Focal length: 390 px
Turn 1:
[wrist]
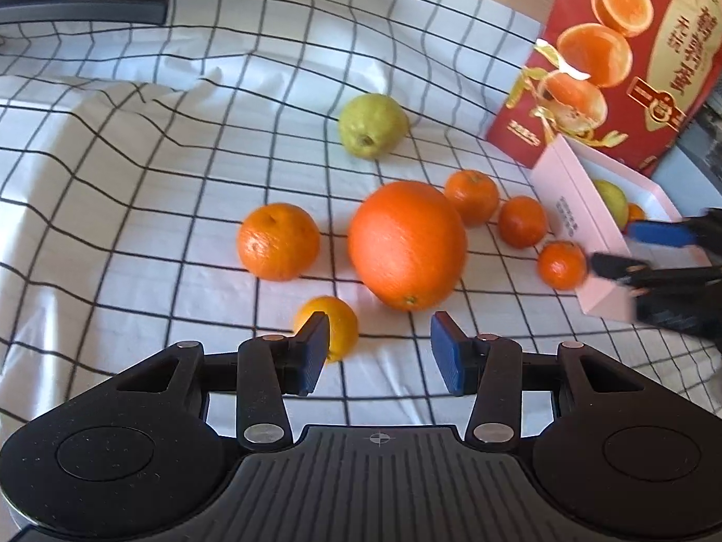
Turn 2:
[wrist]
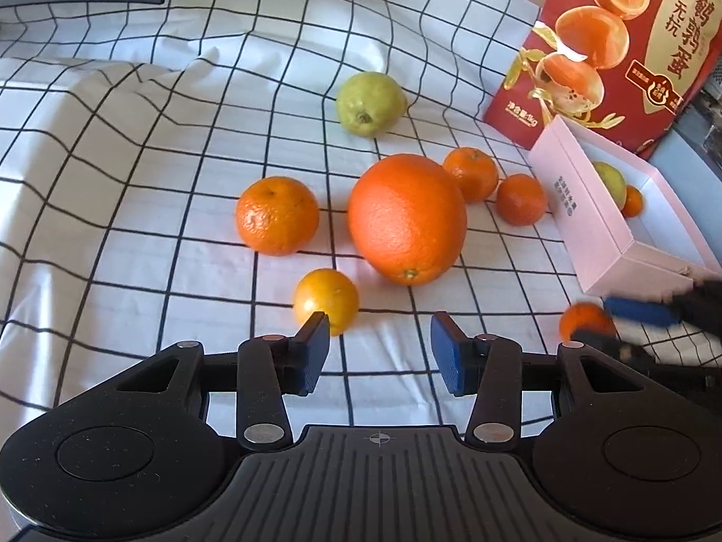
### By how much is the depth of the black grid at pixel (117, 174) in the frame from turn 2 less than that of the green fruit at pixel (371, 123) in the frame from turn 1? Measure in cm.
9.1

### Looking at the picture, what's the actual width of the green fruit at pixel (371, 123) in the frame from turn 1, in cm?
6.1

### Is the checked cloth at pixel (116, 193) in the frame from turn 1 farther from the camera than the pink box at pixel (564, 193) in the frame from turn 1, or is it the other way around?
pink box

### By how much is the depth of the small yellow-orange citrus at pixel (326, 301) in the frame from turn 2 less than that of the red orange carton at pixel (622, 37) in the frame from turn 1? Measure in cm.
14.6

